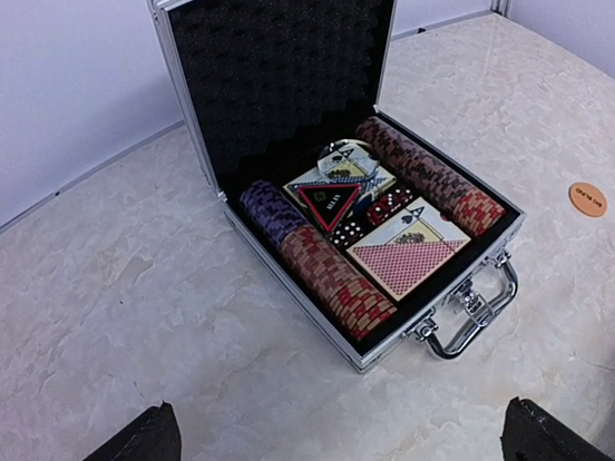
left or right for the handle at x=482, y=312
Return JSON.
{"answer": "right"}

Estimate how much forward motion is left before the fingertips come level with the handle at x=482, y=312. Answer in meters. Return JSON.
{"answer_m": 0.179}

